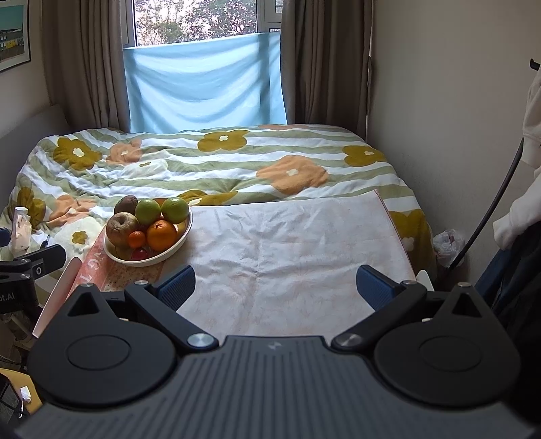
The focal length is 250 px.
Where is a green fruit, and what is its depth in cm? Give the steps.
Position in the image: (175, 209)
Edge pixels: (175, 197), (175, 224)
Size in pixels = 224 - 197 = 27 px
Real size ≈ 5.2 cm
Distance = focal length * real size / size in pixels = 250 * 5.2 / 27 = 48.1 cm
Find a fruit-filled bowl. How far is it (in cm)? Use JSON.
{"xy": [111, 250], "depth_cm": 41.5}
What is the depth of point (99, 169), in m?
1.08
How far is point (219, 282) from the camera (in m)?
0.40
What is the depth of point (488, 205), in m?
0.61
